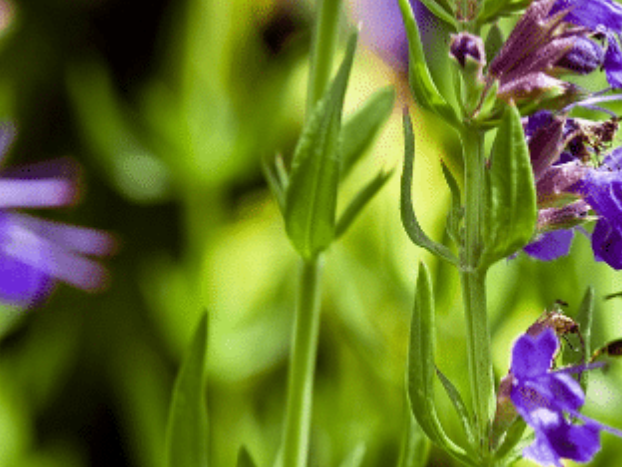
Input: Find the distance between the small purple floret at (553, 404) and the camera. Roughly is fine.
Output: 8 cm from the camera.
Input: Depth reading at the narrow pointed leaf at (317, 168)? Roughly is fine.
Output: I'd estimate 9 cm.
